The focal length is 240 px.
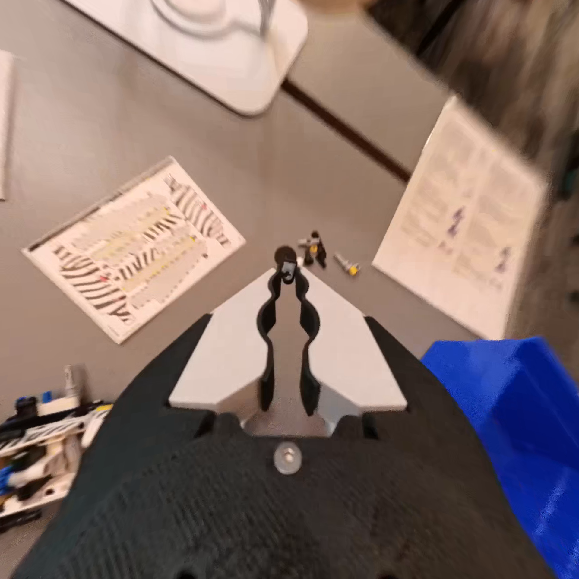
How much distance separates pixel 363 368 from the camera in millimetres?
73

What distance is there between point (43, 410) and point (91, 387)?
0.029 meters

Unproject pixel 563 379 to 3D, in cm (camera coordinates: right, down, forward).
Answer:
(23.9, 7.8, 21.2)

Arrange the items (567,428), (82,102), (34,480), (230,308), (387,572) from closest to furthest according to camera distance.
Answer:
(387,572) → (230,308) → (34,480) → (82,102) → (567,428)

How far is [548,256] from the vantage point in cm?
148.6

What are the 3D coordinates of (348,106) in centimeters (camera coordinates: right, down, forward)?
(7.3, -22.7, 30.1)

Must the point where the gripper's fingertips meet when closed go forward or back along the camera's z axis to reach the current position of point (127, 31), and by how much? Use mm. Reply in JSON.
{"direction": "forward", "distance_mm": 77}

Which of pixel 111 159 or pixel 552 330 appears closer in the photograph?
pixel 111 159

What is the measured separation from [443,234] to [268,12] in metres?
0.319

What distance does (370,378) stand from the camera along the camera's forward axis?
0.071 metres

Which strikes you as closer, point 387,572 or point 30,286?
point 387,572

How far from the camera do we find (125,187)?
220 mm

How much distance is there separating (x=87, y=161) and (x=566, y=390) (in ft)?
1.542

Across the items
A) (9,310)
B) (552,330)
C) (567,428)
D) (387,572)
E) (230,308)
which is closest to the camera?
(387,572)

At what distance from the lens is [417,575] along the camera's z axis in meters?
0.037

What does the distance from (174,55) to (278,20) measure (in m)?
0.132

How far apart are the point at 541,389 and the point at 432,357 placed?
3.61 inches

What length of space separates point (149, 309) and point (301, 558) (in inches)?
8.65

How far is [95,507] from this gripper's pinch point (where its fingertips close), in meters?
0.126

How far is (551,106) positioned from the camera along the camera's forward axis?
5.365 ft

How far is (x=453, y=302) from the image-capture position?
31.5 centimetres

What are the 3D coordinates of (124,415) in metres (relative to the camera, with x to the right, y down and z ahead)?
(-0.042, 0.032, 0.061)

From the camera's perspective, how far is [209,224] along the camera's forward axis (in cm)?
23.8

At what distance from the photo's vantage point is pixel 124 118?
8.86 inches

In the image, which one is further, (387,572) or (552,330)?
(552,330)

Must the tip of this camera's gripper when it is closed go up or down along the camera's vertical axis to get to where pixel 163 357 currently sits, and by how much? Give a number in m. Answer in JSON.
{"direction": "down", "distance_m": 0.036}

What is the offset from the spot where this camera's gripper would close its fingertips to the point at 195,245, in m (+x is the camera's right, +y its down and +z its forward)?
(-0.090, -0.028, 0.080)
